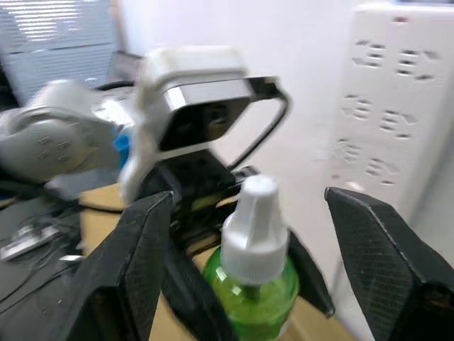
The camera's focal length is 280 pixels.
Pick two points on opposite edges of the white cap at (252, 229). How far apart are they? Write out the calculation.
True size ~ 2.9 cm
Edge pixels: (223, 227), (288, 232)
Size in the image = sqrt((288 - 223)**2 + (232 - 227)**2) = 65 px
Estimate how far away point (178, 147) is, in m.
0.15
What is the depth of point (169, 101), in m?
0.12
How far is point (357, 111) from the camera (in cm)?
25.0
